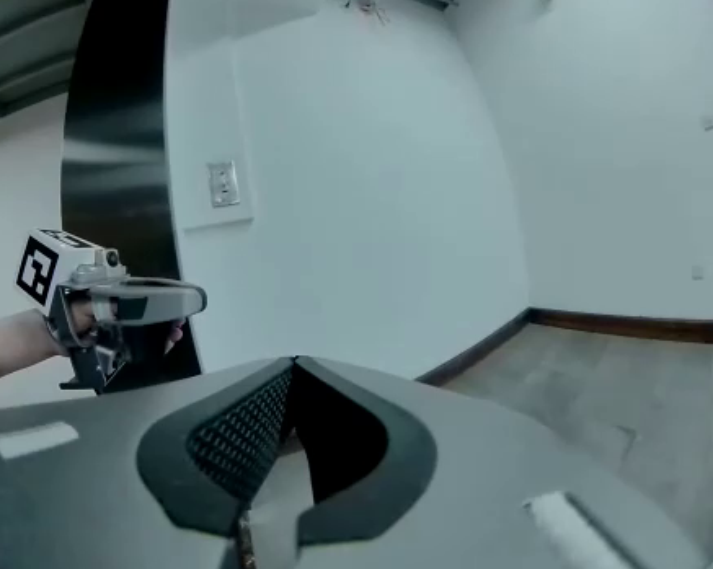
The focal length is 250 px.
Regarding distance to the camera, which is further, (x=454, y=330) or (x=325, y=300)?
(x=454, y=330)

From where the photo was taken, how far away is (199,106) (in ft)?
2.79

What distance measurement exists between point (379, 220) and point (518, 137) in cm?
170.6

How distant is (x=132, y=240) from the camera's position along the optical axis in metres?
0.59

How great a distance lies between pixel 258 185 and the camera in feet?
3.44

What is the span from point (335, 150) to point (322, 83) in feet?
1.49

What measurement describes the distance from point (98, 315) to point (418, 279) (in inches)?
60.95

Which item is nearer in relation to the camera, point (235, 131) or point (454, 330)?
point (235, 131)

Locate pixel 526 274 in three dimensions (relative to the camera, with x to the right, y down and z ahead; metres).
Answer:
(1.632, -0.041, 2.258)

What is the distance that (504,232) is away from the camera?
80.35 inches

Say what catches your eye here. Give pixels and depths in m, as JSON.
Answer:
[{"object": "glossy black panel", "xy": [113, 119], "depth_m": 0.475}, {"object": "small wall plate", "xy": [222, 185], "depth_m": 0.960}]

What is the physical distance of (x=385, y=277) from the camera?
144.9 centimetres

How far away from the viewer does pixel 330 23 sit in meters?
1.14

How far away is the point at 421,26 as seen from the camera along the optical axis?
1.55m

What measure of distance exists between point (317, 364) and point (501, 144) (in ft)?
8.97

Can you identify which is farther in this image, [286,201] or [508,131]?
[508,131]

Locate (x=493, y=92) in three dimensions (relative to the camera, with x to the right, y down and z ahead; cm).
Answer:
(141.2, -171.5, 184.5)

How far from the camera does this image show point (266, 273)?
3.665 ft
